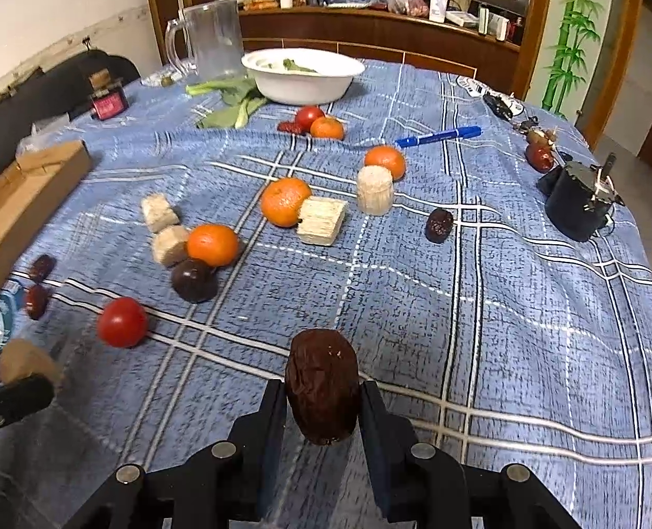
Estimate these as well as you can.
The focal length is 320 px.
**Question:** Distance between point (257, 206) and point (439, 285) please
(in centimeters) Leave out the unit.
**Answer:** 14.4

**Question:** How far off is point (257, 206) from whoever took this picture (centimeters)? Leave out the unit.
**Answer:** 24.0

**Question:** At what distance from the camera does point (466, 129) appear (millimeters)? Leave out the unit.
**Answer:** 327

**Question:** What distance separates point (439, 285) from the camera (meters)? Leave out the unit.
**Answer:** 0.194

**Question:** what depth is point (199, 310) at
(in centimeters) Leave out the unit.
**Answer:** 18.0

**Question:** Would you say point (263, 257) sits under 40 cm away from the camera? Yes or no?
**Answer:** Yes

